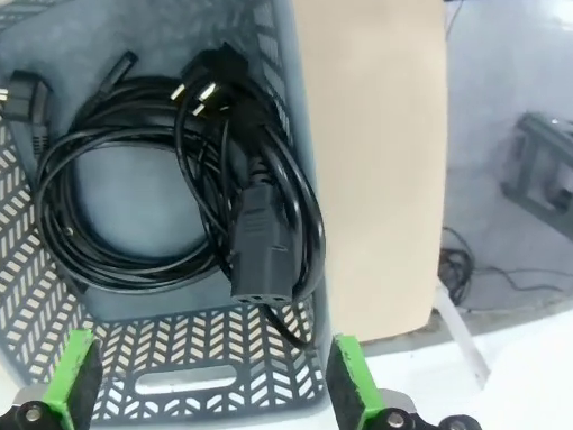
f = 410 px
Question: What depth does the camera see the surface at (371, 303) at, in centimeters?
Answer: 38 cm.

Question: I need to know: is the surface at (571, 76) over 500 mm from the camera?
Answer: yes

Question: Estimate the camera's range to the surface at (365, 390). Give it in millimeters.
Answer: 114 mm, roughly.

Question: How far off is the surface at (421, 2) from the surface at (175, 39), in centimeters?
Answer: Roughly 18 cm.

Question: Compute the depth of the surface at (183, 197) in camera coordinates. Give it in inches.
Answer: The camera is 12 in from the surface at (183, 197).

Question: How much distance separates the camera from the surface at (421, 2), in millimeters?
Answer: I'd estimate 258 mm.

